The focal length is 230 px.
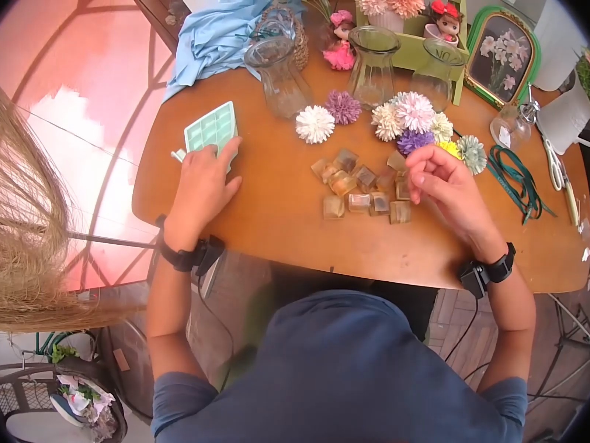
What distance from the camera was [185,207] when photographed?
0.961 ft

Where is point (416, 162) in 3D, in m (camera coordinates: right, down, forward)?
(0.144, -0.070, 0.236)

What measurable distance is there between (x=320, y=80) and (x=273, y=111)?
120 millimetres

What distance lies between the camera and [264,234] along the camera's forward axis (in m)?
0.37

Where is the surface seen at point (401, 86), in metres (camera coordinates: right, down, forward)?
(0.189, -0.236, 0.316)

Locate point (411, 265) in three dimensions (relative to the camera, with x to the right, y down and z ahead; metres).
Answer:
(0.180, 0.067, 0.315)

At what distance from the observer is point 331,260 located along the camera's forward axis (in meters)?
0.34

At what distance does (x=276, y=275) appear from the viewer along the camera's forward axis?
0.57 meters

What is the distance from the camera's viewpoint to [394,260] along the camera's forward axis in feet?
1.05

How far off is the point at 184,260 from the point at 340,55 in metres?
0.46

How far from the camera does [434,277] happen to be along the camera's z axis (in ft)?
1.00

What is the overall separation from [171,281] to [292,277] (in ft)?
1.06

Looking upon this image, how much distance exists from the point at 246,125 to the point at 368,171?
0.25 metres

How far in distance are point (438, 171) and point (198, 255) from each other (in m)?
0.36

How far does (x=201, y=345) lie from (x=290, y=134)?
4.611ft

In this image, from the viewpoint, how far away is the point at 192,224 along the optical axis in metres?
0.29

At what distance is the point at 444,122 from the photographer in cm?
29.2

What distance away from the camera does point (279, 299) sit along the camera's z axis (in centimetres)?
57.5
